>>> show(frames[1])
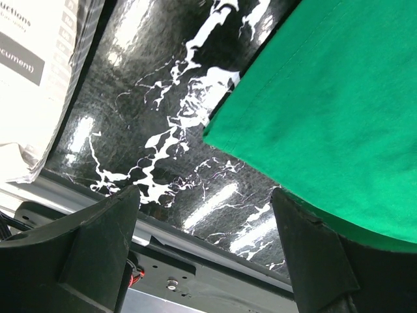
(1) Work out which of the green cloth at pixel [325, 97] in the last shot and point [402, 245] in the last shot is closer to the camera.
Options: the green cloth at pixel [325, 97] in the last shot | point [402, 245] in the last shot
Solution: the green cloth at pixel [325, 97] in the last shot
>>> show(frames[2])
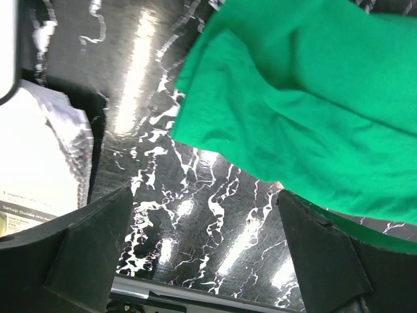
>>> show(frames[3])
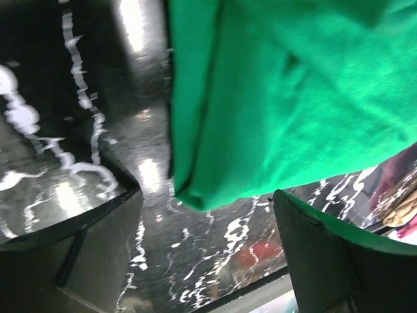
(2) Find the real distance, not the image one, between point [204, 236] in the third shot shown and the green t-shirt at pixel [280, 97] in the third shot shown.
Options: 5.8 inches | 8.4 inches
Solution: 5.8 inches
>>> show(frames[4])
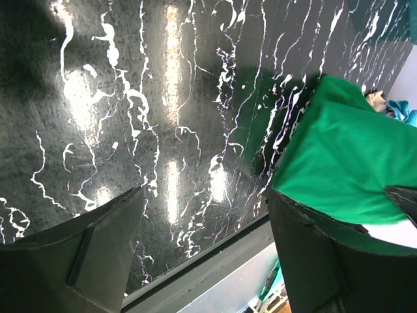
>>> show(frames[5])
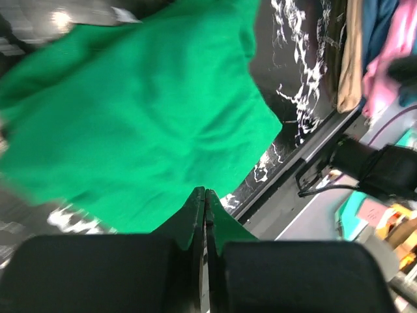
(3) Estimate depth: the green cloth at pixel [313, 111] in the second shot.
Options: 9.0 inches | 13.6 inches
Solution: 9.0 inches
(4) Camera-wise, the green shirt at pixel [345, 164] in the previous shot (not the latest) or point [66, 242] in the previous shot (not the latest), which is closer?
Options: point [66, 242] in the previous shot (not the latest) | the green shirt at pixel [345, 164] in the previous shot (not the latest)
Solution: point [66, 242] in the previous shot (not the latest)
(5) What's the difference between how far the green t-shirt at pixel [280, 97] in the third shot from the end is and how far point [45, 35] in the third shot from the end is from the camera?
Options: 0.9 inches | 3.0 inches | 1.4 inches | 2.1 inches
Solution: 1.4 inches
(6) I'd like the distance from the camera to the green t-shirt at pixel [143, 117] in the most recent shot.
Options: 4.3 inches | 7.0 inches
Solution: 7.0 inches
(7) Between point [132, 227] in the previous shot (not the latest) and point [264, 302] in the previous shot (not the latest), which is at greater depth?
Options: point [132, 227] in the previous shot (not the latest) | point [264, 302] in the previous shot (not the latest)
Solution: point [264, 302] in the previous shot (not the latest)
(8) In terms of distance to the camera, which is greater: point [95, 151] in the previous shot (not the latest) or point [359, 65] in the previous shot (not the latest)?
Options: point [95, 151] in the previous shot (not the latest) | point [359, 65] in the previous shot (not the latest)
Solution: point [359, 65] in the previous shot (not the latest)
